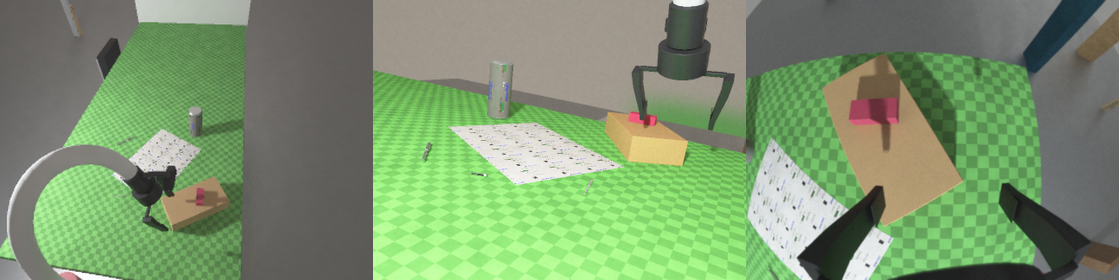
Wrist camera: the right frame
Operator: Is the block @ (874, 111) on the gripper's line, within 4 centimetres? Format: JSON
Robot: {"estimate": false}
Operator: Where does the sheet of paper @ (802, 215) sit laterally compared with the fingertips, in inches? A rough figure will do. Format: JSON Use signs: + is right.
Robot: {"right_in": -9}
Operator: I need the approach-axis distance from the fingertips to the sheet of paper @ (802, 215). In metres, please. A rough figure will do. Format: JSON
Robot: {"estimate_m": 0.04}
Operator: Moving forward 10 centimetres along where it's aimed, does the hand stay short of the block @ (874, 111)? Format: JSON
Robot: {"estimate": false}
